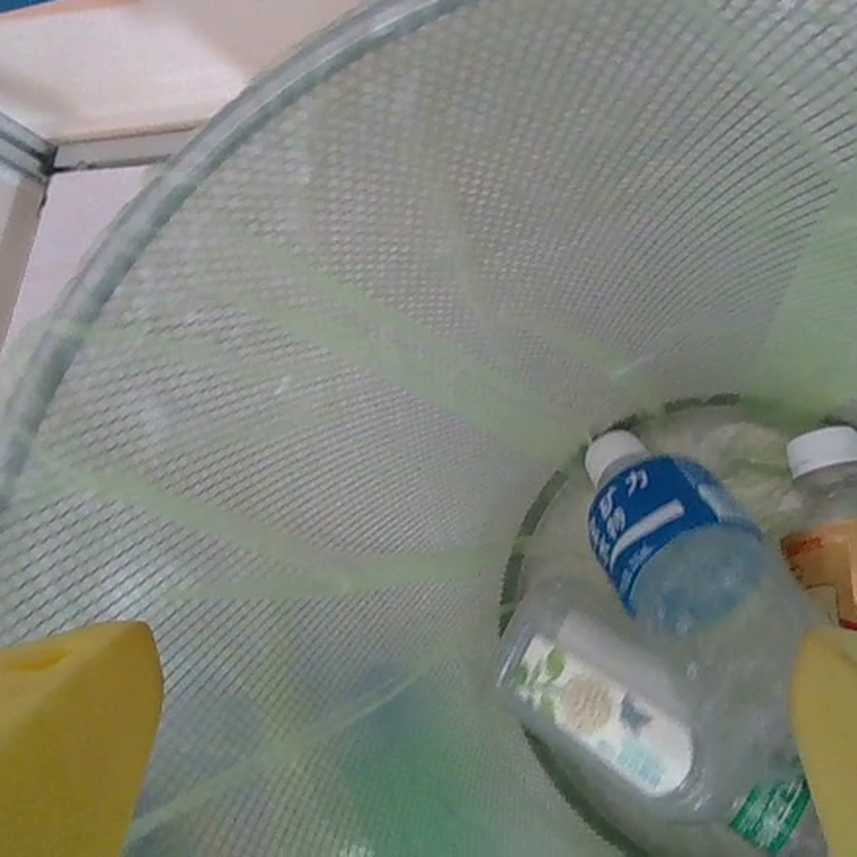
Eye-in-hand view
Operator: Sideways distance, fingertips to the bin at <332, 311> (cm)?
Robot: 3.8 cm to the left.
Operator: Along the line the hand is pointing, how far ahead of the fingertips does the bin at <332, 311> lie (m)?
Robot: 0.125 m.
